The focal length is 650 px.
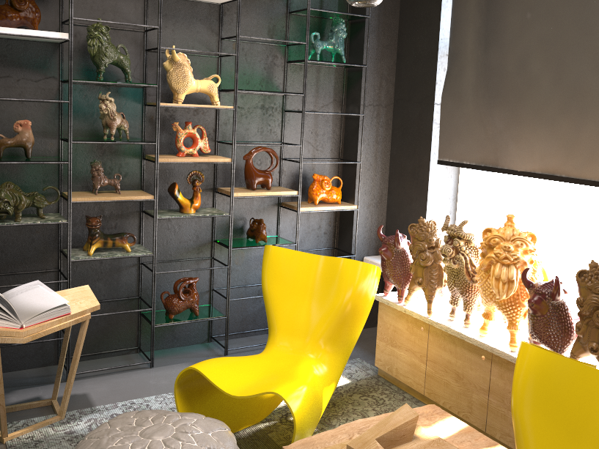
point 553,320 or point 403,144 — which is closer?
point 553,320

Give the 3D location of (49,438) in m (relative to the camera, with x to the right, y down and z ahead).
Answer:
(-1.20, 1.02, 3.15)

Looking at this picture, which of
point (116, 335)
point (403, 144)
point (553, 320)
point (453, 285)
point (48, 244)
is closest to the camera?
point (553, 320)

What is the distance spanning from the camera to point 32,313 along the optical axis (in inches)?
123

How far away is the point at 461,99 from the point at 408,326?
1491 mm

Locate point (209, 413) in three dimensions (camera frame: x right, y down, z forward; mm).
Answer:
(-444, 928, 3245)

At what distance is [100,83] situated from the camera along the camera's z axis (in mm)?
3561

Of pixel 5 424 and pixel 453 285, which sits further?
pixel 453 285

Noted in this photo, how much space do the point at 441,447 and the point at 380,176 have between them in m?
2.48

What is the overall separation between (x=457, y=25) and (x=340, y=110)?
1.03 meters

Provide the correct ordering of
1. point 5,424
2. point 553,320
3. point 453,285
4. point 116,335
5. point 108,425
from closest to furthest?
point 108,425, point 553,320, point 5,424, point 453,285, point 116,335

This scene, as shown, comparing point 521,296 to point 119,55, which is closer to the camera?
point 521,296

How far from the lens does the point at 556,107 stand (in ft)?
11.6

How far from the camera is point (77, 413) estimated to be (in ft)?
11.2

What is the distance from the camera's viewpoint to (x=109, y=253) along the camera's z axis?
3.83 meters

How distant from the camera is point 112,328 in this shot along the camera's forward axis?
415cm

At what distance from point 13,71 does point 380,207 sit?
265 cm

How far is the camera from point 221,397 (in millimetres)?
3315

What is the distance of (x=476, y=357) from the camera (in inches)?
132

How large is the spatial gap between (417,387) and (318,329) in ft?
2.69

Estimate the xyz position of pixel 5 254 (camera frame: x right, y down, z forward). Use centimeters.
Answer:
(-170, 17, 374)

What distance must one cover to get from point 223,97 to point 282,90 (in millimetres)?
448

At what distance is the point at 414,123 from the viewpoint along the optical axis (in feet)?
14.9
